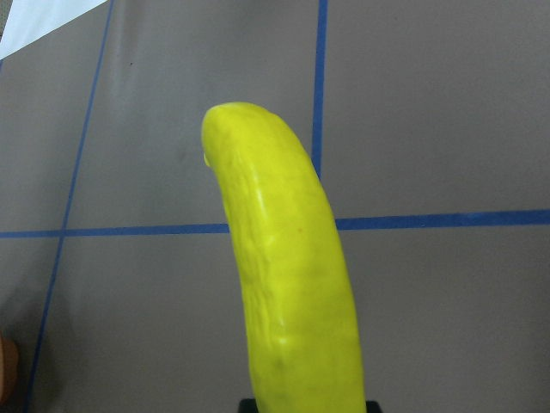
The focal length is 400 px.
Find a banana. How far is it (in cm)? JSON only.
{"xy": [301, 318], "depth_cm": 11.0}
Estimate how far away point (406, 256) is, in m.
0.299
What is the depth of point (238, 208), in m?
0.124
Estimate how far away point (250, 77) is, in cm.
43.6
